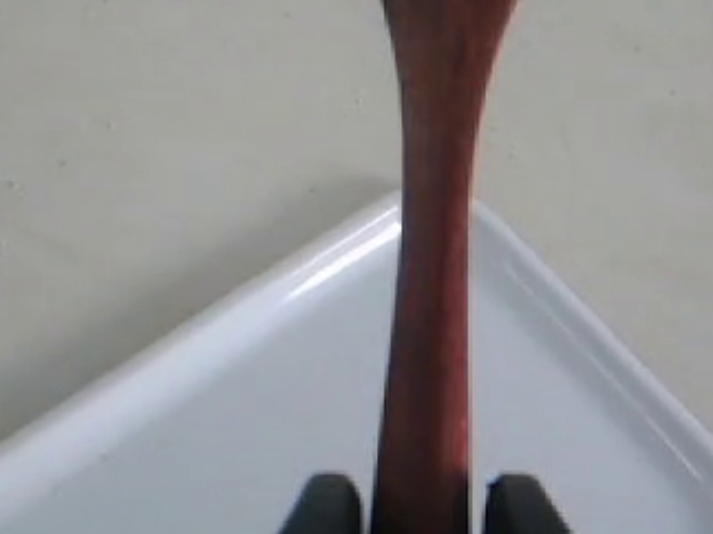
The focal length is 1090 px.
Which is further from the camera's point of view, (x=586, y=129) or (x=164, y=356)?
(x=586, y=129)

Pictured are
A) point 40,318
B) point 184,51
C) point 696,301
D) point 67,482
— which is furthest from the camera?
point 184,51

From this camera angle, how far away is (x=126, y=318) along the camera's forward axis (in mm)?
381

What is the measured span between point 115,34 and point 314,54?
7.9 centimetres

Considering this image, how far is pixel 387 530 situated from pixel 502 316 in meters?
0.297

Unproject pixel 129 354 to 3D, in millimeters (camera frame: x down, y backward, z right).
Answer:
(29, -374, -77)

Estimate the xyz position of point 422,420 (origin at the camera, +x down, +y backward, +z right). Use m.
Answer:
(0.015, -0.107, 0.007)

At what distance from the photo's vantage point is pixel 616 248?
41.7cm

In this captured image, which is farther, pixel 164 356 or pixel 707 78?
pixel 707 78

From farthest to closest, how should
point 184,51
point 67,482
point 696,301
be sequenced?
point 184,51 > point 696,301 > point 67,482

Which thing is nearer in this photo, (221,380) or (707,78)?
(221,380)

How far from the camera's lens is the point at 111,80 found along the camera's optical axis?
1.415ft

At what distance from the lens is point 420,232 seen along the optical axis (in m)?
0.120

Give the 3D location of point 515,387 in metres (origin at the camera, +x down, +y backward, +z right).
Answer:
(0.043, -0.381, 0.056)

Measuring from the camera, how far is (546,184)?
42.9 cm

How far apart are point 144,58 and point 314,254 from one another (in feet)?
0.370

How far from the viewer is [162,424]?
0.362 m

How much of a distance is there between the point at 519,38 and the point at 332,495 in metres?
0.384

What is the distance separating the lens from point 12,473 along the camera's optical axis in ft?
1.133

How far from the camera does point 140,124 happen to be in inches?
16.62

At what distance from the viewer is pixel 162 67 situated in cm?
43.7

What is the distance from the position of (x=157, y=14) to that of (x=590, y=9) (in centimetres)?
18.7

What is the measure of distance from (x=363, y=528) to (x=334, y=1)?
0.388 meters
